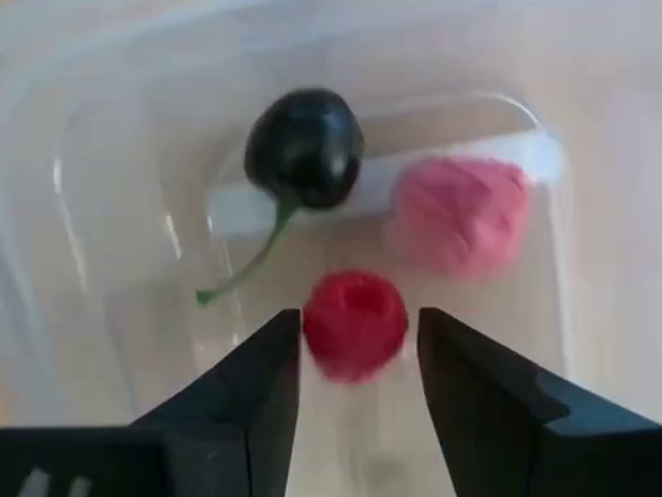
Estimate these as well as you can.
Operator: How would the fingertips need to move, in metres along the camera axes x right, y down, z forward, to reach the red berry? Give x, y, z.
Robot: [-0.002, -0.003, -0.009]
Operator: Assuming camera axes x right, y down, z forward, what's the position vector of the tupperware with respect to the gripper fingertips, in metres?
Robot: [-0.079, -0.040, 0.000]
